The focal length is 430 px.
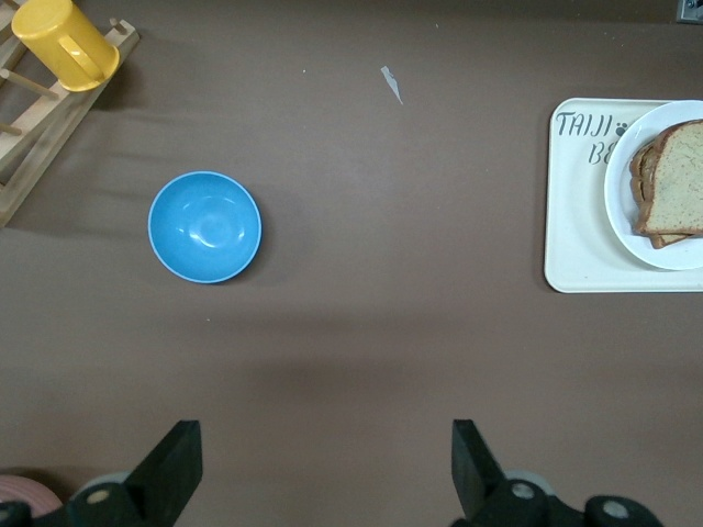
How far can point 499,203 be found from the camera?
22.97 inches

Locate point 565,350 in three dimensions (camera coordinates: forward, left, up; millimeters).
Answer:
(606, -301, -118)

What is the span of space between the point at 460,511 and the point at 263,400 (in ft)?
1.09

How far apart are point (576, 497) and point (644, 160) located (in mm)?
490

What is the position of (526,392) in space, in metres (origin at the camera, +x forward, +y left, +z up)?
(0.607, -0.246, -0.178)

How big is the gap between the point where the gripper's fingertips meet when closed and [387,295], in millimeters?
424

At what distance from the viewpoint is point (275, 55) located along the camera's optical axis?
549mm

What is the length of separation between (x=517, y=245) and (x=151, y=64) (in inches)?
21.34

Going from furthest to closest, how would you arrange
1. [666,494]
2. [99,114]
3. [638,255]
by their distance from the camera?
1. [666,494]
2. [638,255]
3. [99,114]

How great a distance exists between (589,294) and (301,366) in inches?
16.49

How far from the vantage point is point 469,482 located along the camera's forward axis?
0.410 feet

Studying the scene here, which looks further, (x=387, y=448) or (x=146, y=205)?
(x=387, y=448)

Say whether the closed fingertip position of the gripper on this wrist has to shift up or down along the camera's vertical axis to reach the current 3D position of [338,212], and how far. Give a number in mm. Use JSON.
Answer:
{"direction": "up", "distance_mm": 137}

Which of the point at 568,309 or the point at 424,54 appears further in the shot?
the point at 568,309

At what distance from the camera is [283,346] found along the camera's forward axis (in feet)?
1.91

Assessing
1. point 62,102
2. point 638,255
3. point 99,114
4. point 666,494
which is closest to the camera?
point 62,102

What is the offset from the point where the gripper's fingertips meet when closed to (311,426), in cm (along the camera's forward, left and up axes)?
(42.9, 5.1, -15.9)

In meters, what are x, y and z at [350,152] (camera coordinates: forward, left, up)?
(0.565, 0.006, 0.154)

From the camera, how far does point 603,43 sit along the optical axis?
573 millimetres

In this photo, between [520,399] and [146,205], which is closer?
[146,205]

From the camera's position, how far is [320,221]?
1.871 ft

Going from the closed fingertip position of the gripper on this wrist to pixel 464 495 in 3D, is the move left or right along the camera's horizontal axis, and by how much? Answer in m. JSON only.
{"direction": "right", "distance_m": 0.044}

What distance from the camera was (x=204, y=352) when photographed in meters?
0.58

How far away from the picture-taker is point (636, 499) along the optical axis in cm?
62.8

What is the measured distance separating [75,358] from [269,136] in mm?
395

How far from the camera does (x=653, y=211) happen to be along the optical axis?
541 mm

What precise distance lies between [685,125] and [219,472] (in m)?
0.76
